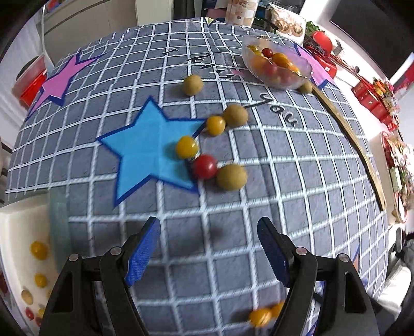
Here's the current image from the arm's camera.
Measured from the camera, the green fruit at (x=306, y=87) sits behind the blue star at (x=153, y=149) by 48 mm.
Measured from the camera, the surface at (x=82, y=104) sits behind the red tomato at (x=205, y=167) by 29 mm.
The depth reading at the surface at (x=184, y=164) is 155 mm.
